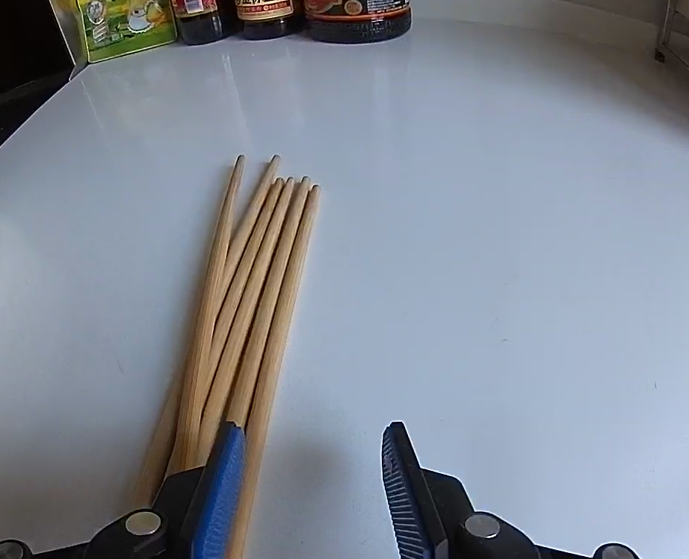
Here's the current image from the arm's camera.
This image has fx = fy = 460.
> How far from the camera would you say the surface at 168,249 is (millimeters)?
Roughly 211 millimeters.
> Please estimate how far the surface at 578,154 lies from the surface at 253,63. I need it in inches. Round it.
approx 11 inches
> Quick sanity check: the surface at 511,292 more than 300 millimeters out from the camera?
no
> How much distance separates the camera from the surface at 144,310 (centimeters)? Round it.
It's roughly 19 centimeters from the lens.
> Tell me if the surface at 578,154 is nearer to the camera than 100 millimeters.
no
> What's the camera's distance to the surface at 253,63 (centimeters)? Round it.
Somewhere near 37 centimeters.
